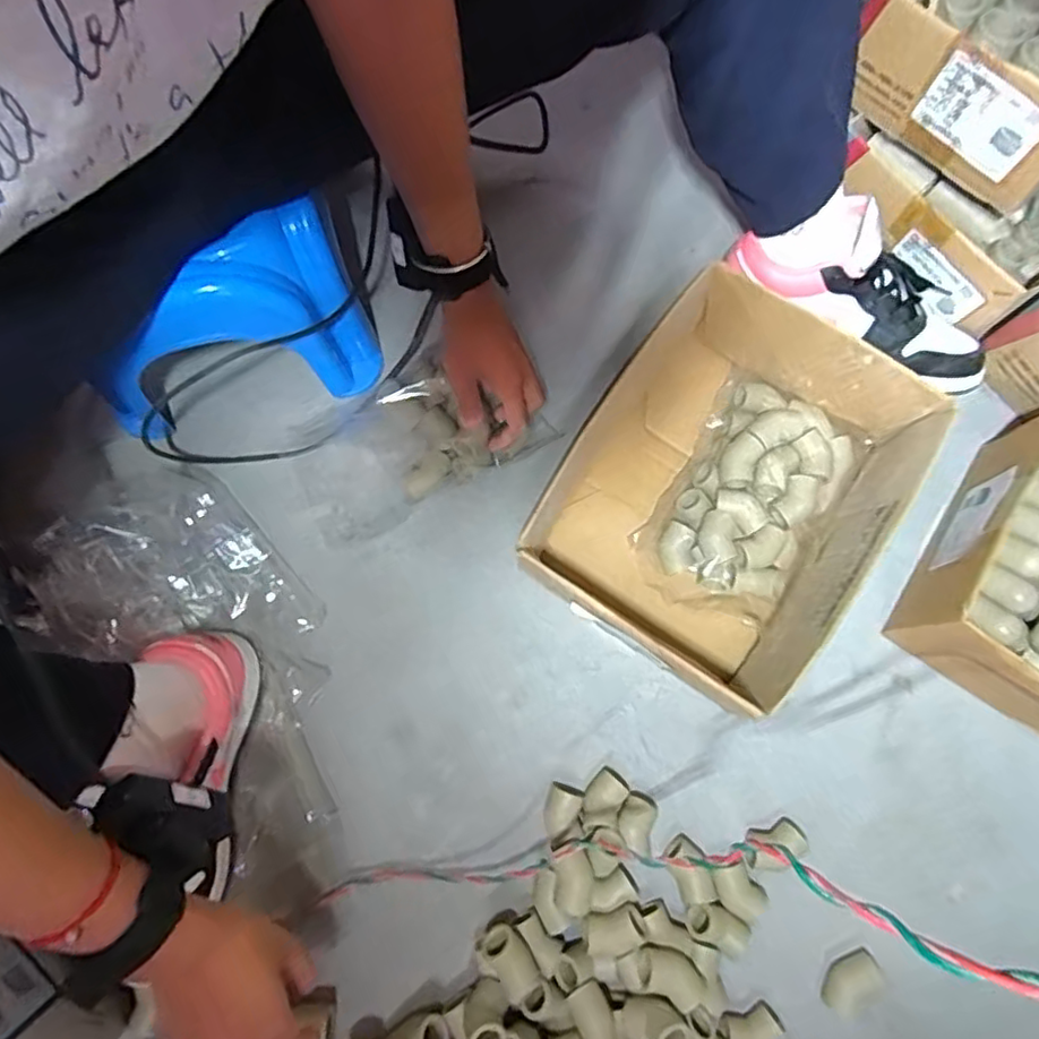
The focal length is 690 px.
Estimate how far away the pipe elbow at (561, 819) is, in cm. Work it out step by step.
Opposite edges: (567, 784), (553, 848)
Real span: about 5.3 cm
Apparent span = sqrt((567 - 553)^2 + (848 - 784)^2) = 66 px
Depth = focal length * real span / apparent span = 690 * 5.3 / 66 = 55.4 cm
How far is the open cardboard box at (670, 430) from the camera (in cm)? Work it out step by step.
Opposite edges: (840, 332), (633, 643)
Real span: about 31.7 cm
Apparent span = sqrt((840 - 633)^2 + (643 - 332)^2) = 374 px
Depth = focal length * real span / apparent span = 690 * 31.7 / 374 = 58.5 cm
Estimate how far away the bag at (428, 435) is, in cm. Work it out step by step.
Opposite edges: (321, 533), (543, 414)
Real span: about 23.2 cm
Apparent span = sqrt((543 - 321)^2 + (533 - 414)^2) = 252 px
Depth = focal length * real span / apparent span = 690 * 23.2 / 252 = 63.5 cm
